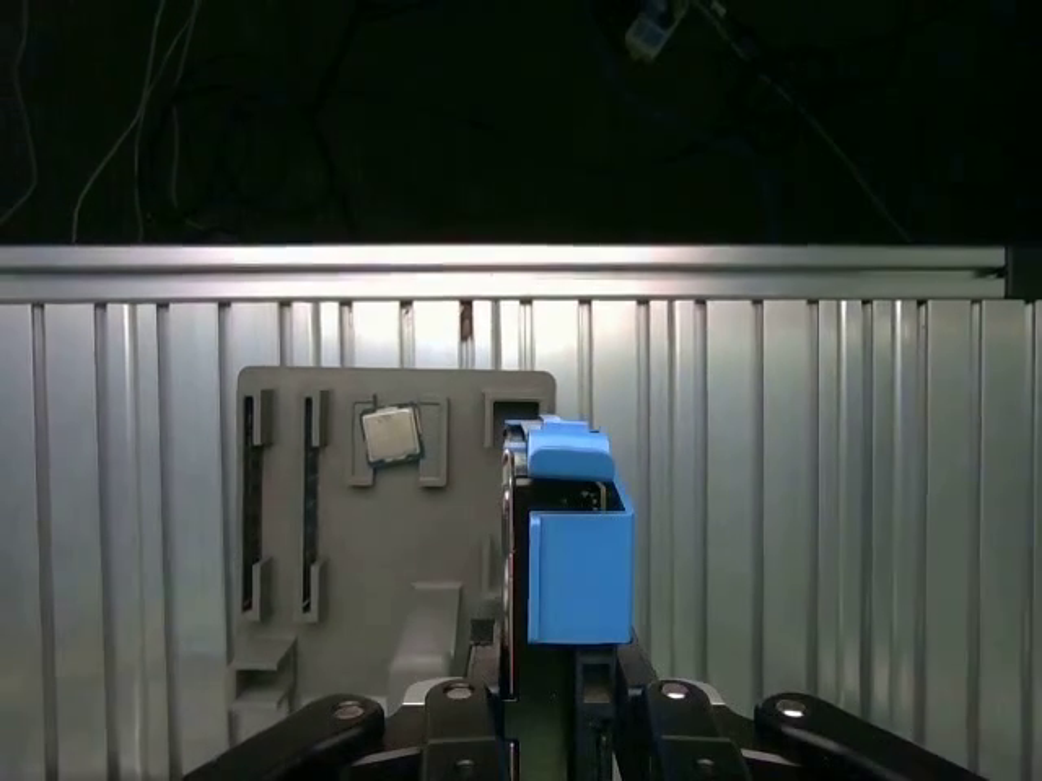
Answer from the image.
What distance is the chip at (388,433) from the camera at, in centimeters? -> 41.1 cm
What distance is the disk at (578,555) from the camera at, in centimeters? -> 11.6 cm
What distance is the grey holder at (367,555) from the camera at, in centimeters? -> 42.5 cm
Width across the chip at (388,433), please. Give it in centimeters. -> 3.6 cm
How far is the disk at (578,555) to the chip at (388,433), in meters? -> 0.310 m
